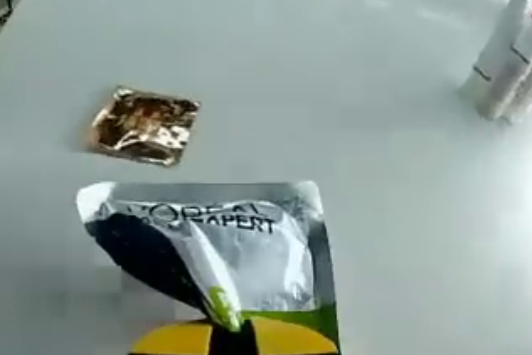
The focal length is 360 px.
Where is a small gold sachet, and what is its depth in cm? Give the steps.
Position in the image: (142, 125)
Opposite edges: (95, 116), (190, 135)
Apparent span = √((190 - 95)² + (135 - 116)²) = 97 px
Real span ≈ 6.6 cm
Distance = focal length × real span / apparent span = 360 × 6.6 / 97 = 24.5 cm
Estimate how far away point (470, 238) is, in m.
0.21
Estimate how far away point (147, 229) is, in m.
0.12
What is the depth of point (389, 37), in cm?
39.4
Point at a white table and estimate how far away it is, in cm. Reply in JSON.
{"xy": [414, 192], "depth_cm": 23.2}
